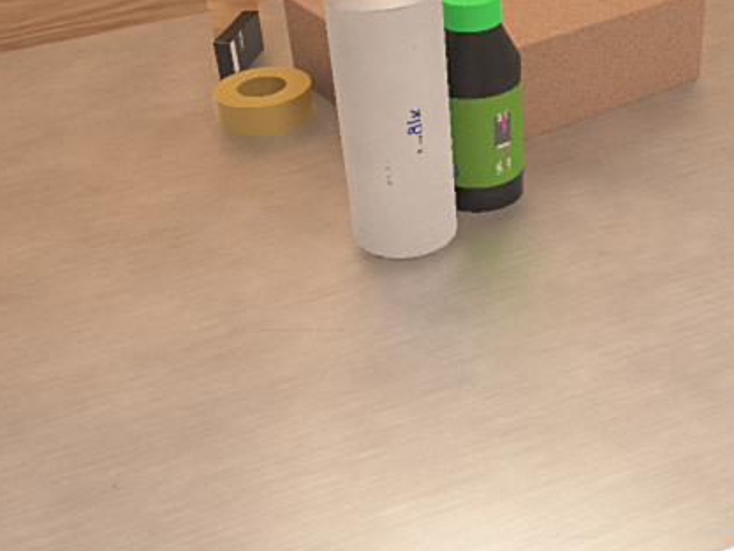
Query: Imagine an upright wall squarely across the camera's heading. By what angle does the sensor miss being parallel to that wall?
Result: Around 33 deg
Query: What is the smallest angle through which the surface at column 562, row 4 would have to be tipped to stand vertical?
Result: Around 90 deg
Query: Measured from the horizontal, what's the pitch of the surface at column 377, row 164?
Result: Around 90 deg
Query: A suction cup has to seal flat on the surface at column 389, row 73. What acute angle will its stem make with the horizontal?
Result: Around 0 deg
